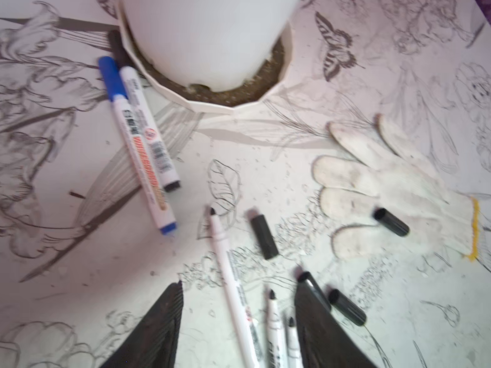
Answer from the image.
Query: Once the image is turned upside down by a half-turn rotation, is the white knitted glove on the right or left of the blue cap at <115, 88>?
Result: Left
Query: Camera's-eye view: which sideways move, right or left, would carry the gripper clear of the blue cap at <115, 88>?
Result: Right
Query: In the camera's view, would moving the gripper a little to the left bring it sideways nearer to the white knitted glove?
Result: No
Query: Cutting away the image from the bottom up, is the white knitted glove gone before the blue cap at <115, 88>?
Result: Yes
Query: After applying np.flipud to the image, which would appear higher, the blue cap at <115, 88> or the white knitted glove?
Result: The white knitted glove
